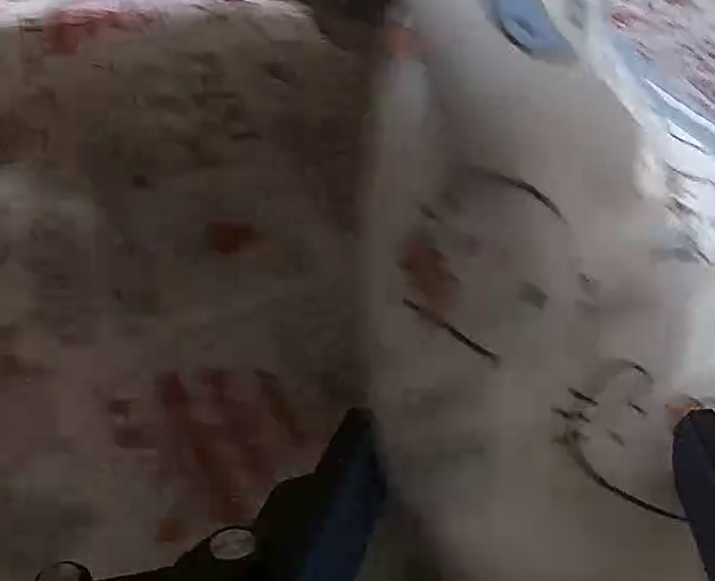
Q: Depth to the spot at pixel (61,401), please. Tell me briefly.
A: Approximately 13.6 centimetres.
Q: Verify: the spot at pixel (172,81) has smaller depth from the camera than the spot at pixel (454,176). Answer yes or no.
A: No
Q: The spot at pixel (72,359) — depth? Tell me briefly.
A: About 14.3 centimetres from the camera.
Q: The spot at pixel (700,526) is how far from the camera? Tell me briefly.
A: I'd estimate 8.6 centimetres.
Q: How far does the spot at pixel (224,454) sit from the spot at pixel (72,359)? Tell me briefly.
A: About 4.5 centimetres, straight-line.
Q: Check: the spot at pixel (59,30) nearer than 9.9 centimetres to camera? Answer yes or no.
A: No
Q: does the spot at pixel (224,454) exceed 30 centimetres in distance from the camera
Answer yes or no.
A: No
Q: The spot at pixel (172,81) and the spot at pixel (61,401): distance? Tell me briefly.
A: 11.6 centimetres or so.
